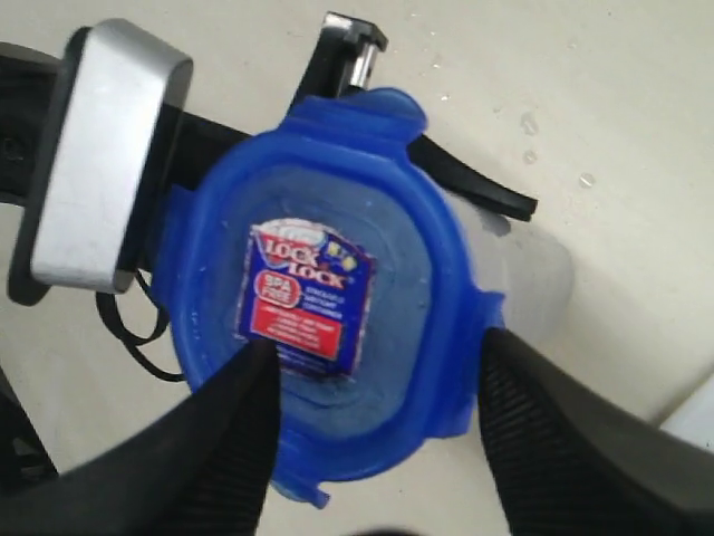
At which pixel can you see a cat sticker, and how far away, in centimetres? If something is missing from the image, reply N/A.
N/A
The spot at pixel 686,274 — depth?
25.4cm
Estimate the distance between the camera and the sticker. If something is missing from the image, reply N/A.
13.4cm
